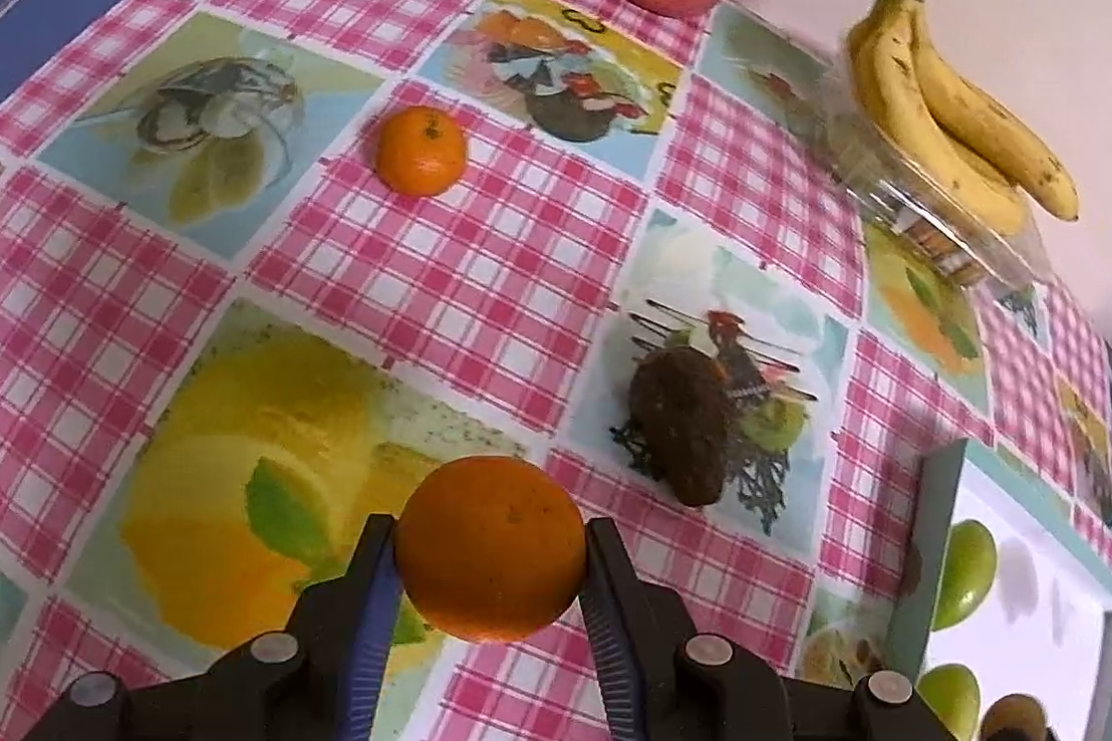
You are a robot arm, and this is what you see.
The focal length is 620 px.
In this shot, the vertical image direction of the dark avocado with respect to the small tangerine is down.
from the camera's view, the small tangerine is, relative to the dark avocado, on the left.
